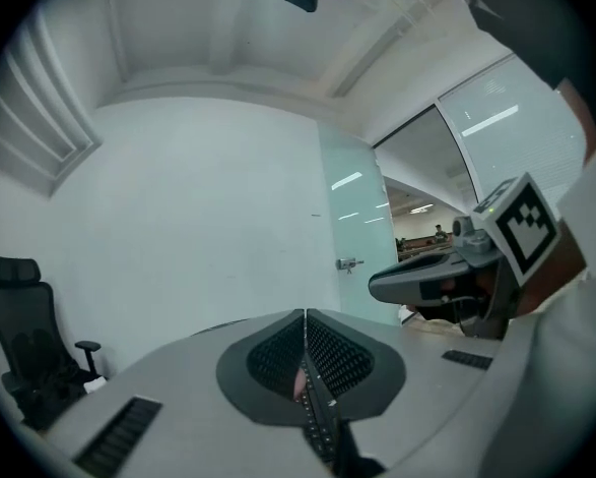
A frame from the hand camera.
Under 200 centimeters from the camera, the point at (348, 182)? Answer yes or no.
Yes
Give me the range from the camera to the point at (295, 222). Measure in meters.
Approximately 1.167 meters
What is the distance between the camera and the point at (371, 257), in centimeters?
Approximately 136.5 centimeters
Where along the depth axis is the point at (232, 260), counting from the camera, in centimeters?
Approximately 94.6 centimeters
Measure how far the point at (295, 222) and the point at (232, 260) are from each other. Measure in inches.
Approximately 21.1 inches
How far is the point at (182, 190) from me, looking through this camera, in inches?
Approximately 33.8 inches
